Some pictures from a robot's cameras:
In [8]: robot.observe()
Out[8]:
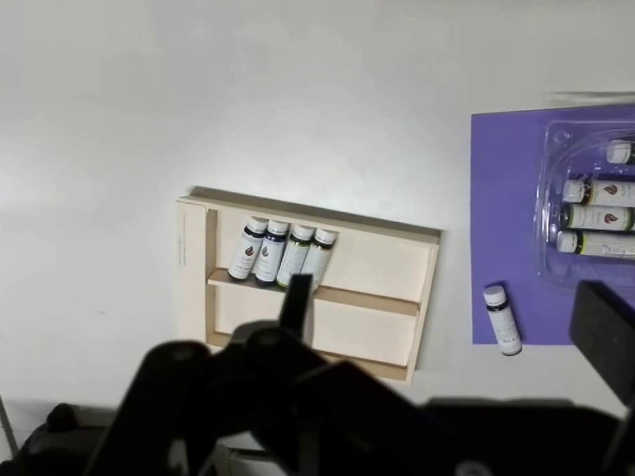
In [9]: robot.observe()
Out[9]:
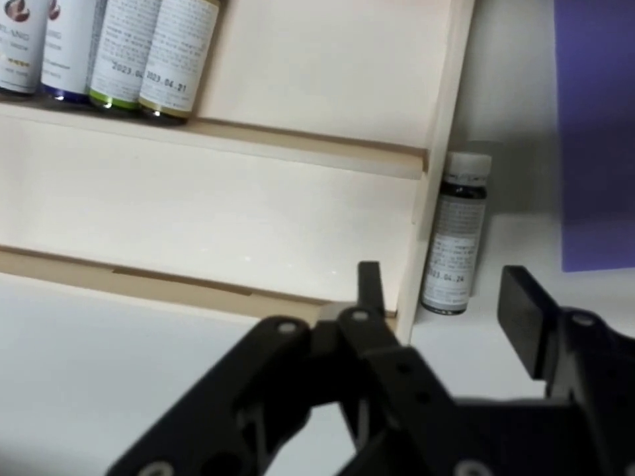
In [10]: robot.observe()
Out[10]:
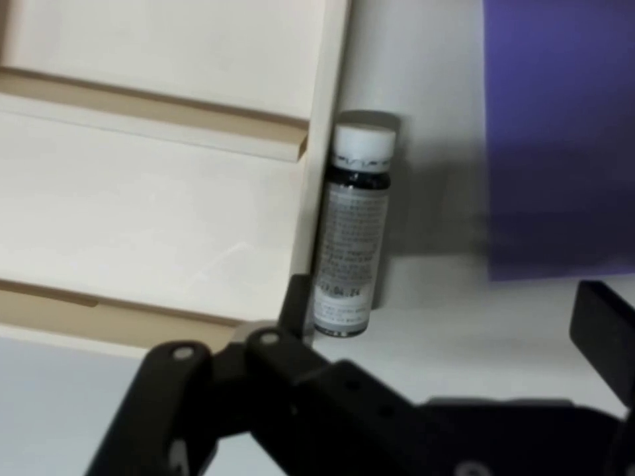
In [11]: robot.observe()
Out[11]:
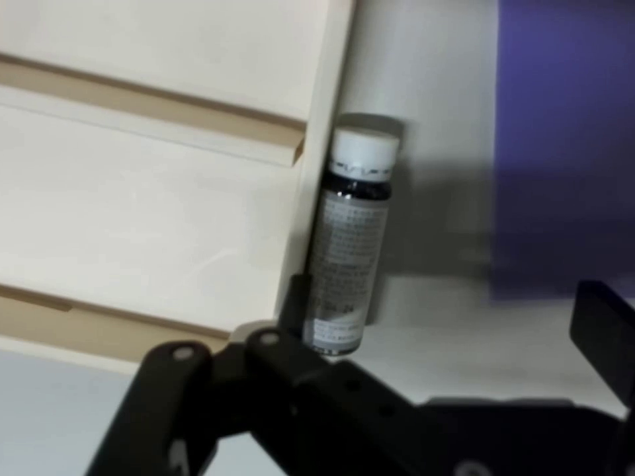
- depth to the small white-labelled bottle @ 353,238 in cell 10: 171mm
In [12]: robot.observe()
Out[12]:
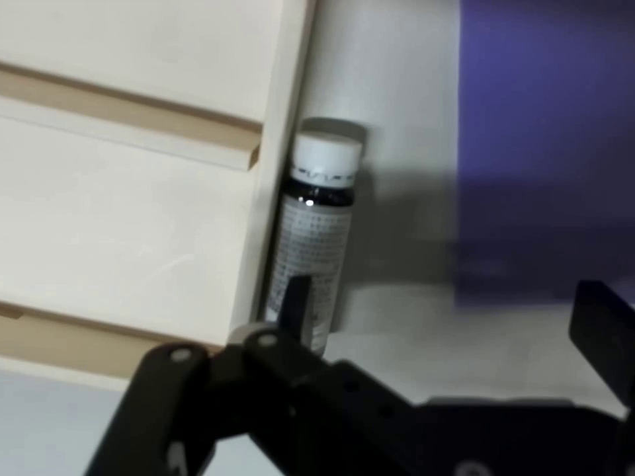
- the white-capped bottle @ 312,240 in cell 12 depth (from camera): 154mm
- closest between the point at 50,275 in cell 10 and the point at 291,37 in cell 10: the point at 291,37 in cell 10
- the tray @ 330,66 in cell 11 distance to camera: 140mm
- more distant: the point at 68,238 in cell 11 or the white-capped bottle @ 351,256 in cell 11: the point at 68,238 in cell 11
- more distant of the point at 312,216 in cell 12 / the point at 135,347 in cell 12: the point at 135,347 in cell 12
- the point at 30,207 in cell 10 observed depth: 203mm
